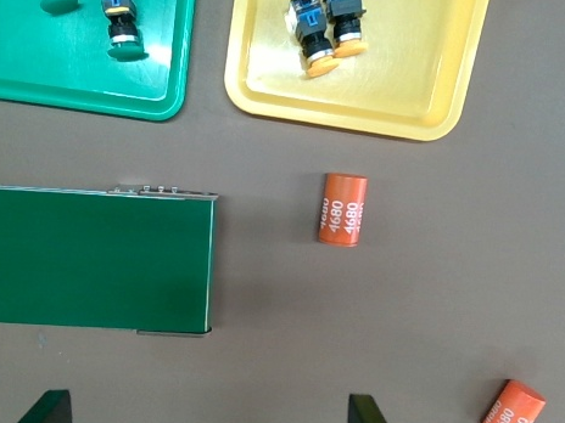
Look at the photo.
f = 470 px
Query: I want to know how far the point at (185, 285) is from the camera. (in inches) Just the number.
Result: 19.8
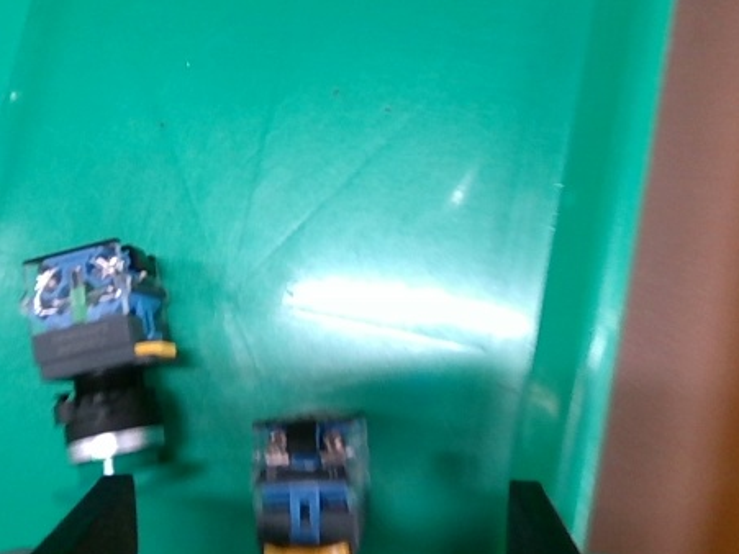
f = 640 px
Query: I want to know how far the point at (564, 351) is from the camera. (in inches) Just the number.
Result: 7.7
